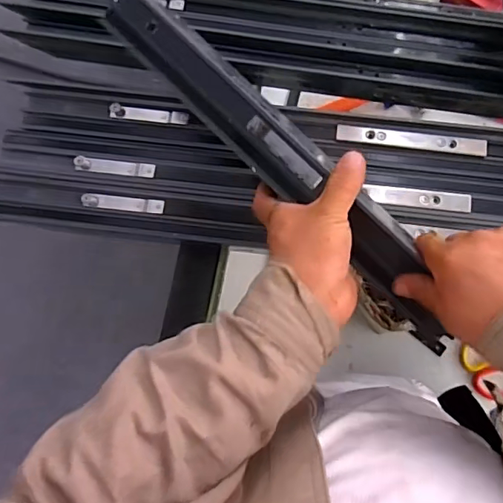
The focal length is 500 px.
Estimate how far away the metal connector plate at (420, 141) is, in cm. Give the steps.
Opposite edges: (336, 132), (487, 149)
Actual span ~ 16.5 cm
Apparent span = sqrt((487 - 336)**2 + (149 - 132)**2) = 152 px
Distance = focal length * actual span / apparent span = 500 * 16.5 / 152 = 54.3 cm
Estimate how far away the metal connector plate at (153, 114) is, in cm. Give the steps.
Opposite edges: (108, 110), (188, 121)
Actual span ~ 8.9 cm
Apparent span = sqrt((188 - 108)**2 + (121 - 110)**2) = 81 px
Distance = focal length * actual span / apparent span = 500 * 8.9 / 81 = 54.9 cm
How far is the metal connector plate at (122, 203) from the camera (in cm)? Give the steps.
Opposite edges: (80, 200), (163, 208)
Actual span ~ 8.9 cm
Apparent span = sqrt((163 - 80)**2 + (208 - 200)**2) = 83 px
Distance = focal length * actual span / apparent span = 500 * 8.9 / 83 = 53.6 cm
